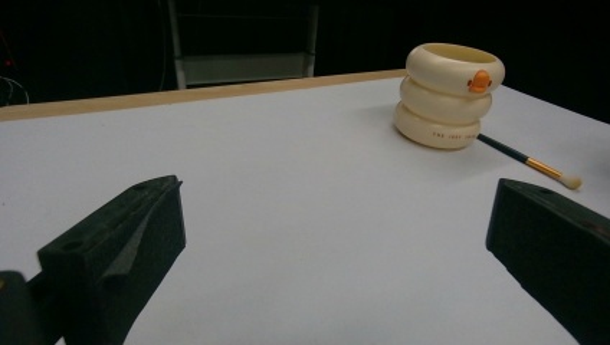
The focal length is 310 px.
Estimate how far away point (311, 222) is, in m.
0.25
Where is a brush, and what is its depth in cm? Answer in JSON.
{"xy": [570, 181], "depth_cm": 31.7}
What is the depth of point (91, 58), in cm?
137.9
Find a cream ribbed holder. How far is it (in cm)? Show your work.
Position in the image: (452, 79)
Edges: (400, 85), (490, 106)
Size in pixels = √((490 - 400)² + (106 - 85)²) = 92 px
Actual size ≈ 9.8 cm
Depth = focal length · actual size / size in pixels = 310 · 9.8 / 92 = 33.0 cm
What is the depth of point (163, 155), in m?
0.30
